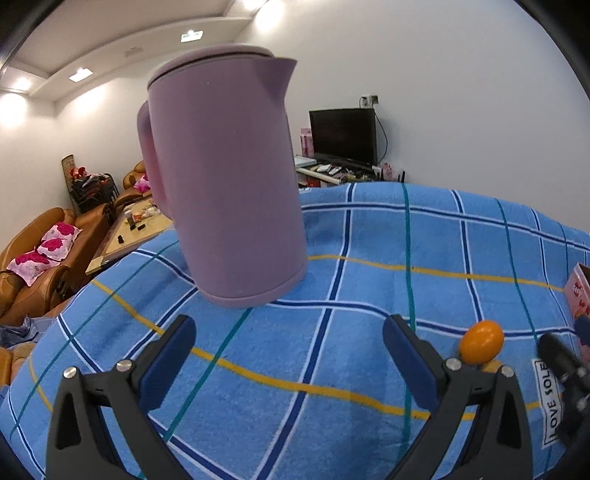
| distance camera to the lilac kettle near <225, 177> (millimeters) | 156 |
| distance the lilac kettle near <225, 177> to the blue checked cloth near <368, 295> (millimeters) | 158 |
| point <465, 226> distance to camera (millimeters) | 218 |
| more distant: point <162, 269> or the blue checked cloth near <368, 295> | point <162, 269> |
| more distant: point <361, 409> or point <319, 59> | point <319, 59> |
